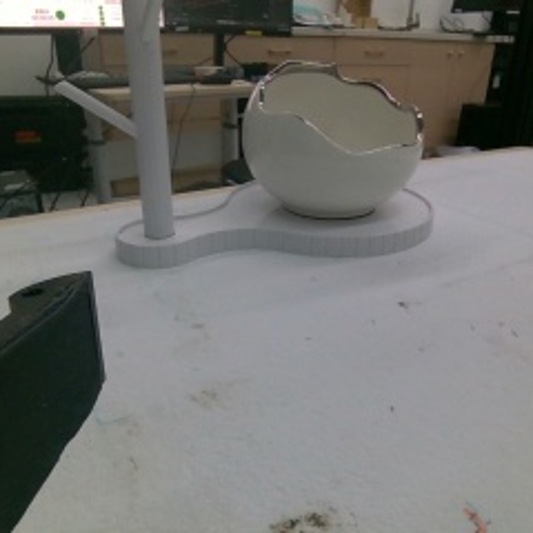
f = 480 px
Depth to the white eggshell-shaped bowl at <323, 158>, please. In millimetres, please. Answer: 317 mm
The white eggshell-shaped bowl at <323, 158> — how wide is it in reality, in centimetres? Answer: 12.5 cm
